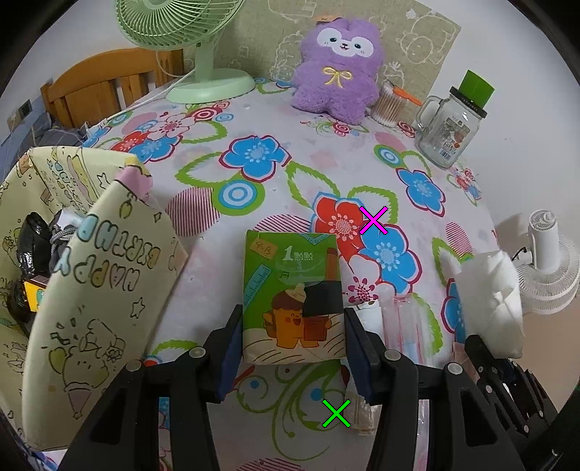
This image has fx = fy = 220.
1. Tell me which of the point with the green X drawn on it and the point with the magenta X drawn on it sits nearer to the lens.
The point with the green X drawn on it
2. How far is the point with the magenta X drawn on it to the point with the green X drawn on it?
6.8 inches
